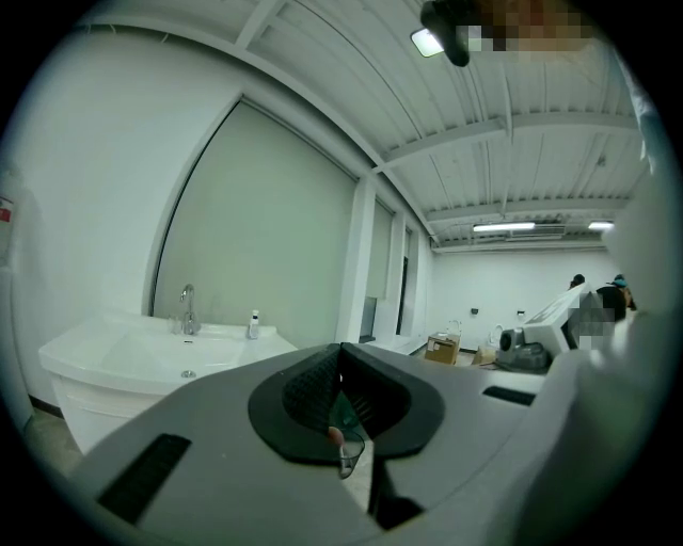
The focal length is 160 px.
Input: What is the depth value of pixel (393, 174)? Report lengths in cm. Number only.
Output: 177
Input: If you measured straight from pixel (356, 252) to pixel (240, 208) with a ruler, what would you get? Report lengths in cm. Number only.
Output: 111
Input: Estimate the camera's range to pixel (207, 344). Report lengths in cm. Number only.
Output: 58
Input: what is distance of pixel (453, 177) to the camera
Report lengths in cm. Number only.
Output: 176
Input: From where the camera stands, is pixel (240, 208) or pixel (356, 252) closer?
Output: pixel (240, 208)
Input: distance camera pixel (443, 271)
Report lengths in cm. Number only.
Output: 367
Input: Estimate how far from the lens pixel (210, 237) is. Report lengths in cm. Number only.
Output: 81
